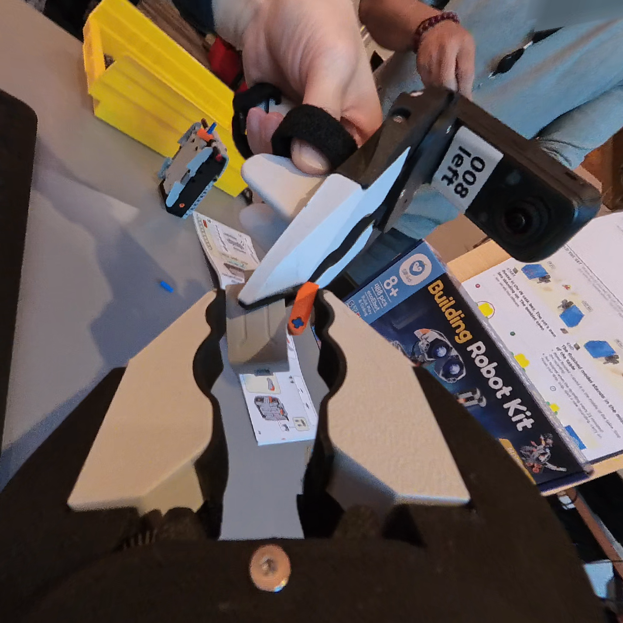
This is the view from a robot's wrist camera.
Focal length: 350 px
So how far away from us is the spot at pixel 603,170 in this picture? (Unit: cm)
545.9 centimetres.
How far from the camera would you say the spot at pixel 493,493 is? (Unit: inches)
2.6 inches.
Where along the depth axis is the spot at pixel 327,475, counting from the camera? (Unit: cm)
7.4 centimetres.
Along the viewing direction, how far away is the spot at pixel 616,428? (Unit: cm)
47.9 centimetres.
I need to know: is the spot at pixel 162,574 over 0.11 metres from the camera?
No.
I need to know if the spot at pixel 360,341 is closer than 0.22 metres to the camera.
Yes.
